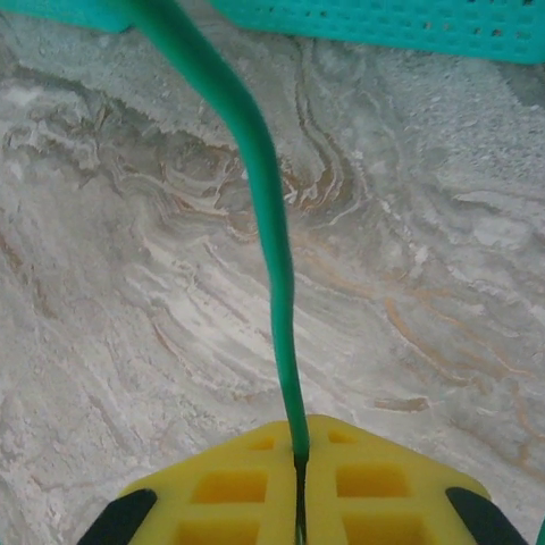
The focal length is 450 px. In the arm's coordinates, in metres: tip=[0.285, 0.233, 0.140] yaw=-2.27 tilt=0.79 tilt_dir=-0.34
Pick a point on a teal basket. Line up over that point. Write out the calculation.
Teal basket: at (514, 31)
Going straight down, the gripper lands at: (389, 417)
Error right in the picture ≈ 0.072 m
Error up in the picture ≈ 0.156 m
Picture right, in the arm's axes = (cos(yaw), sin(yaw)) = (cos(-2.27), sin(-2.27)) = (-0.644, -0.765)
Picture up, in the arm's axes = (-sin(yaw), cos(yaw)) = (0.765, -0.644)
Move = error right * picture right + error up * picture up = 0.072 * (-0.644, -0.765) + 0.156 * (0.765, -0.644) = (0.073, -0.156) m
Target = tip + move = (0.285, 0.233) + (0.073, -0.156) = (0.358, 0.077) m
Distance to move = sqrt(0.073^2 + (-0.156)^2) = 0.172 m
Lined up before the move (within 0.02 m)? 0.172 >= 0.02, so no
